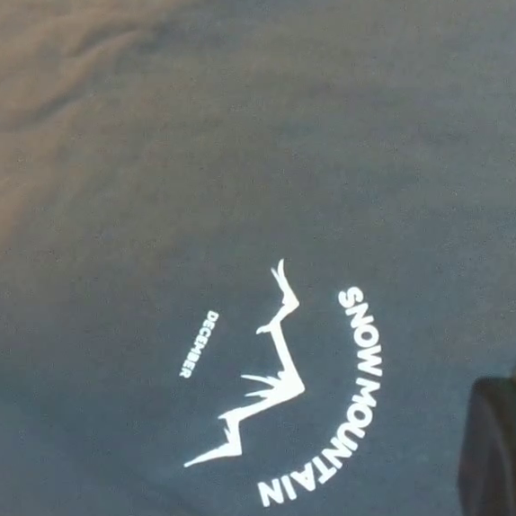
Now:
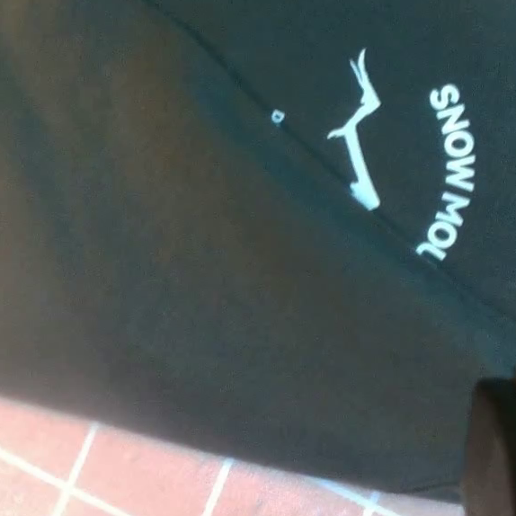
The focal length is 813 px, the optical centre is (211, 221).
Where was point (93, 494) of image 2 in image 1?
out of view
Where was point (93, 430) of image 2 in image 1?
out of view
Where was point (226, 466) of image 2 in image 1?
out of view
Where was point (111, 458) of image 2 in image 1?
out of view
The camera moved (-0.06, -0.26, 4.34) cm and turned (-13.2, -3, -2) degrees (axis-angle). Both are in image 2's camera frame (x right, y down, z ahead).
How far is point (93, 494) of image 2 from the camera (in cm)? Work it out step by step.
Match in image 1: out of view, so can't triangulate
Depth ~ 29.3 cm
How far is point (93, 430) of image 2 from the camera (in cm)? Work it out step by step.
Match in image 1: out of view, so can't triangulate
Depth ~ 29.5 cm
